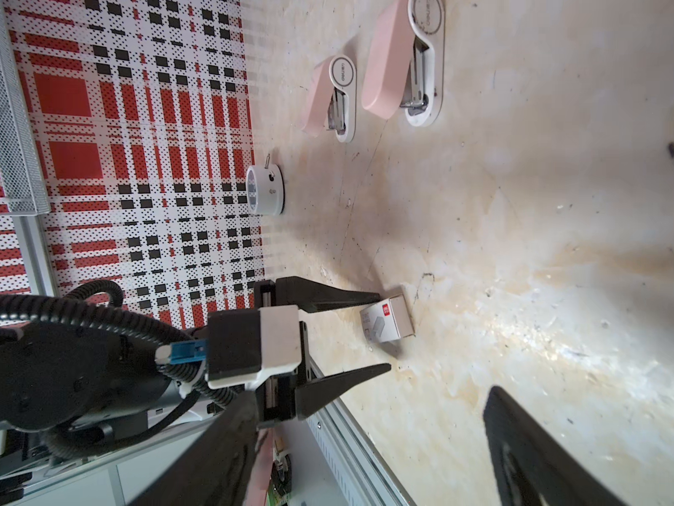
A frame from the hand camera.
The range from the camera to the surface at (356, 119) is 26.0 cm.
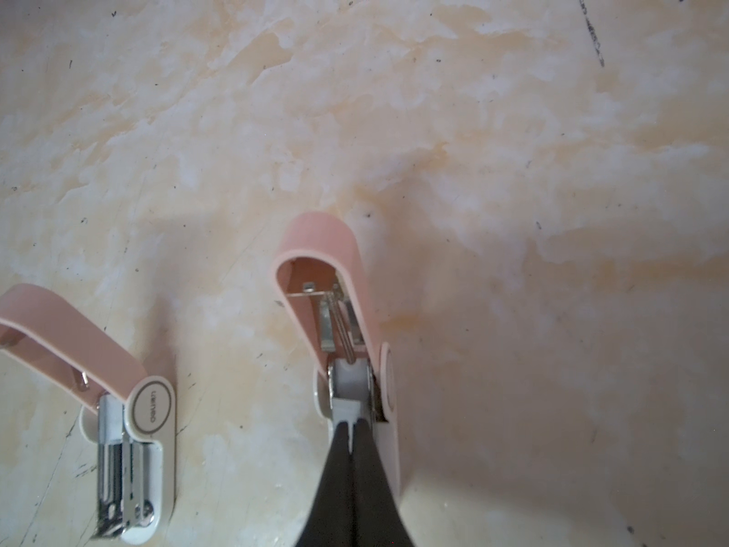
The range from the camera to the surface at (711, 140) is 12.4 cm.
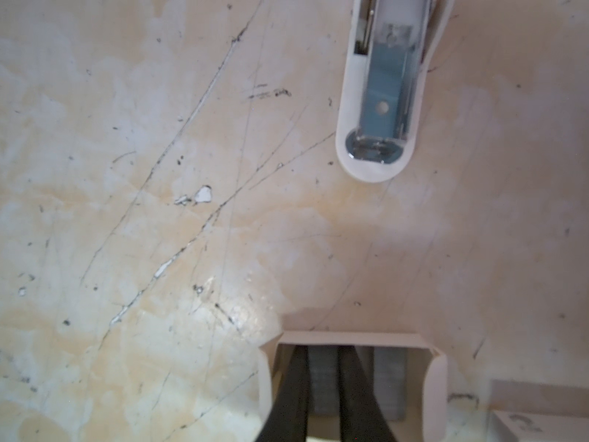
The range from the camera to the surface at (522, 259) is 8.5 cm.
